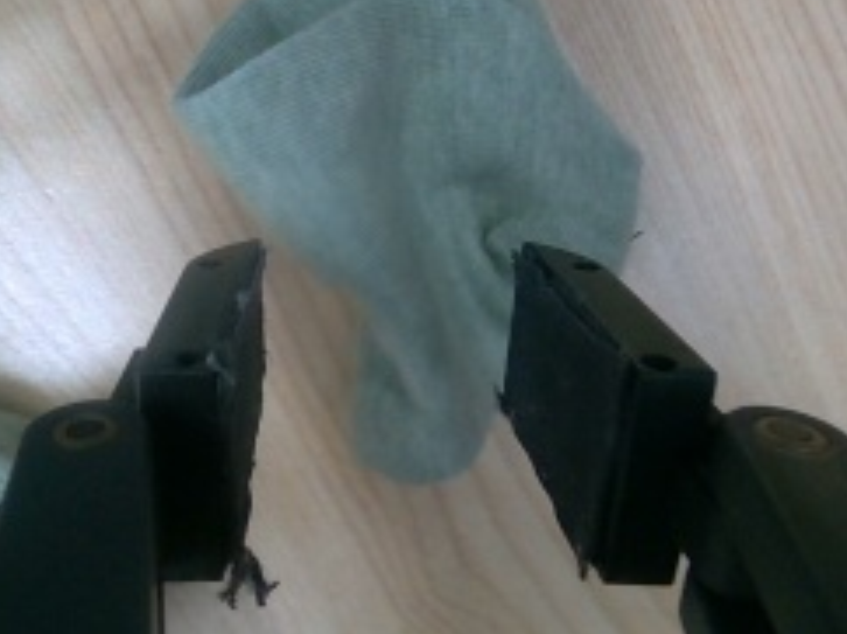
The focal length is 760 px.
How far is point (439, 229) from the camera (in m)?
0.14
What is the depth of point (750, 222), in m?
0.16
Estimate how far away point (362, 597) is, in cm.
16.1
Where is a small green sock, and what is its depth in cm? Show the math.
Location: (397, 117)
Endpoints: (302, 257), (592, 103)
Apparent size = √((592 - 302)² + (257 - 103)²) = 328 px
Real size ≈ 6.2 cm
Distance from the camera = focal length × real size / apparent size = 760 × 6.2 / 328 = 14.4 cm
